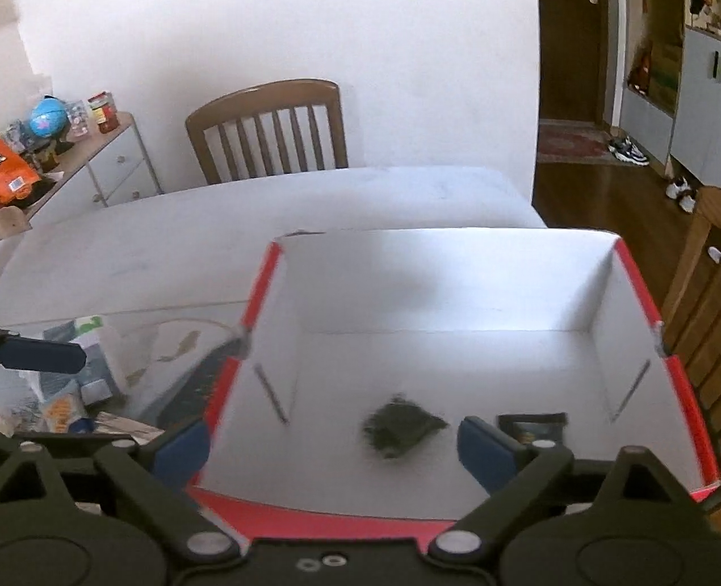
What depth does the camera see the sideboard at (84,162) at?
0.953 meters
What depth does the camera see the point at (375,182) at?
0.607 meters
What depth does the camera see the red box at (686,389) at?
0.185 meters
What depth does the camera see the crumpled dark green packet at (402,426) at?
0.287 meters
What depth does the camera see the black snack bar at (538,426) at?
0.265 meters
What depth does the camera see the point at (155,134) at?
1.226 meters
